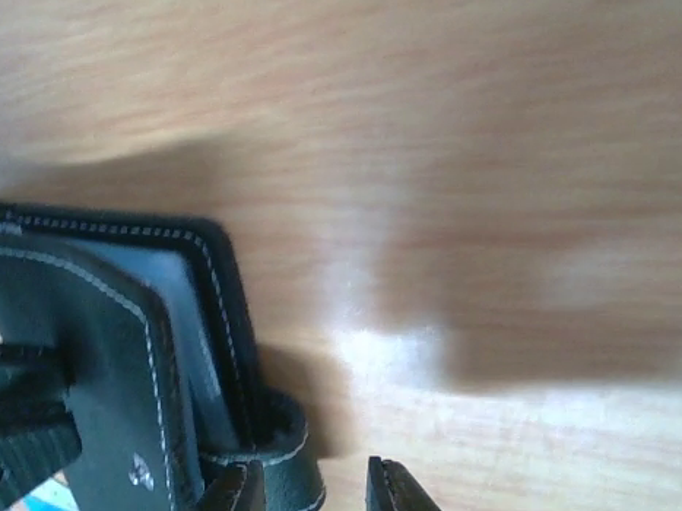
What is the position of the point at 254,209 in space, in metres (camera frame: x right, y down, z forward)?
(-0.015, -0.008, 0.102)

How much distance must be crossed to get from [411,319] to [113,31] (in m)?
0.070

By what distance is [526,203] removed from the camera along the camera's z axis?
0.081 metres

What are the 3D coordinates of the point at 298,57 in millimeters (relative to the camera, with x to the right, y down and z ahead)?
(-6, -29, 85)

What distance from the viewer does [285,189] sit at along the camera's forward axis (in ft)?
0.318

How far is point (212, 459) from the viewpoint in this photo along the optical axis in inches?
4.40

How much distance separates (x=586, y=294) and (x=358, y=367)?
44 millimetres

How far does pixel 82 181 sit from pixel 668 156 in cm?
10.4

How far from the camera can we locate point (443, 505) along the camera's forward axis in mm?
118

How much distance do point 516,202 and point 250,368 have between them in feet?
0.207

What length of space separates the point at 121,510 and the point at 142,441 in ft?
0.123

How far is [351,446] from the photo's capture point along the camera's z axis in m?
0.122

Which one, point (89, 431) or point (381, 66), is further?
point (89, 431)

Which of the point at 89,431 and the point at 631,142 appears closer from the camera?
the point at 631,142

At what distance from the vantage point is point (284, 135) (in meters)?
0.092

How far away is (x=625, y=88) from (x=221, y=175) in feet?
0.207

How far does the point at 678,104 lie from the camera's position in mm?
68

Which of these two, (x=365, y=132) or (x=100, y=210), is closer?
(x=365, y=132)

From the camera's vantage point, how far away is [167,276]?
10.8 centimetres

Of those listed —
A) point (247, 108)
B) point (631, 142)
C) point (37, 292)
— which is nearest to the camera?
point (631, 142)

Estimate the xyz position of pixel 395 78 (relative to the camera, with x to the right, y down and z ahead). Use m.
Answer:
(0.007, -0.024, 0.080)

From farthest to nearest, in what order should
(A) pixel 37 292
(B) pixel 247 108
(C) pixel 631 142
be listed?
1. (A) pixel 37 292
2. (B) pixel 247 108
3. (C) pixel 631 142

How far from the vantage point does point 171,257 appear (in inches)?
4.15
